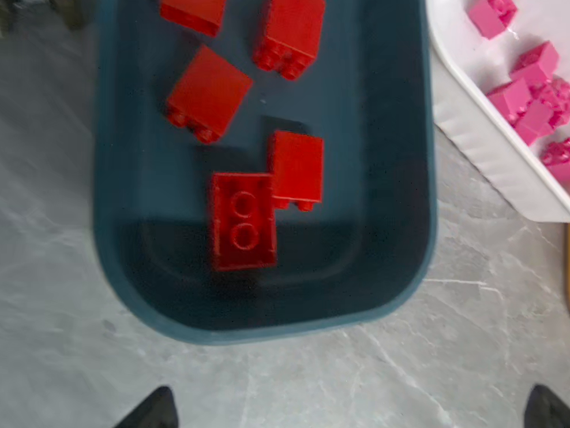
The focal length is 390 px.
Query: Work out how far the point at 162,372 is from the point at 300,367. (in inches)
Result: 3.0 inches
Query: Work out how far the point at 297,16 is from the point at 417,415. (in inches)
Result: 10.3 inches
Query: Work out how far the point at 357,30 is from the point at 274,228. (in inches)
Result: 5.8 inches
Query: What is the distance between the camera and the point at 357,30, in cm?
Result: 26.2 centimeters
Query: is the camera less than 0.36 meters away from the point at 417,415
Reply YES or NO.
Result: YES
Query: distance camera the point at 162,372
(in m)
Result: 0.223 meters
